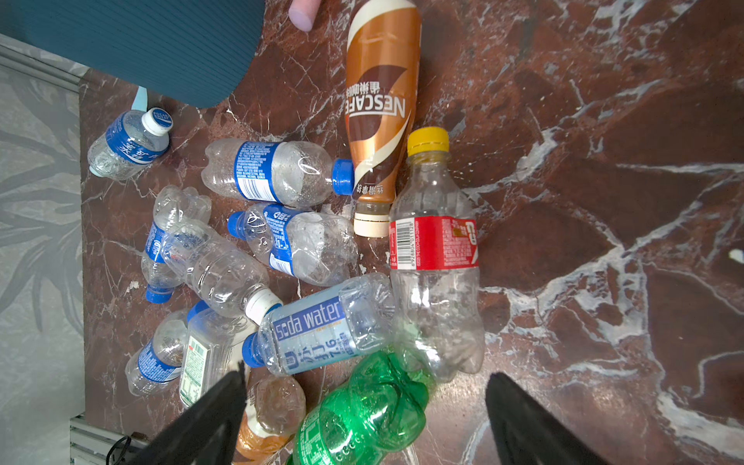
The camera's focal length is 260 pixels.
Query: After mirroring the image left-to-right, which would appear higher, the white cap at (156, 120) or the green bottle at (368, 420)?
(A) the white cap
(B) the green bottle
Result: (A) the white cap
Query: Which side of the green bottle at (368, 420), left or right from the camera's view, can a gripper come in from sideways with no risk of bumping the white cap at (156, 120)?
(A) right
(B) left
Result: (A) right
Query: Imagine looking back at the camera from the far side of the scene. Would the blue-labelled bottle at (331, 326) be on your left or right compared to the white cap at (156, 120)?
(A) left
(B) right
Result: (A) left
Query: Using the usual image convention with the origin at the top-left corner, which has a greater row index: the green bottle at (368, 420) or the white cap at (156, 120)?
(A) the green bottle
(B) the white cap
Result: (A) the green bottle
